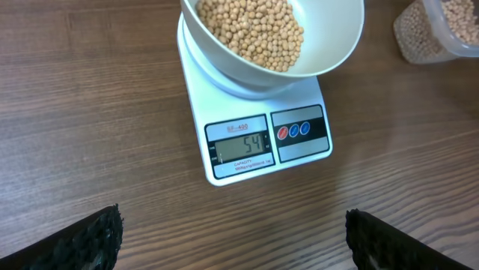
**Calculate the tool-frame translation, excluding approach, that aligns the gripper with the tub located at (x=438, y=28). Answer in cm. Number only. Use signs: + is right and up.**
(25.1, 6.0)

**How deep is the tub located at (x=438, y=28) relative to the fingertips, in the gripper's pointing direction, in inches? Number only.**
10.3

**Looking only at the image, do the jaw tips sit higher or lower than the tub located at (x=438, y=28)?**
lower

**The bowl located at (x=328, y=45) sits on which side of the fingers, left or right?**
right

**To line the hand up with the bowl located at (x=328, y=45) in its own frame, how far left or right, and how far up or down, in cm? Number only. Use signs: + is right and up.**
(8.7, 4.7)

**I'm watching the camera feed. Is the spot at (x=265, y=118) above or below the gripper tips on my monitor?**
above

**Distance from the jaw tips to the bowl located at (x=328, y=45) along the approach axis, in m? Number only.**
0.180

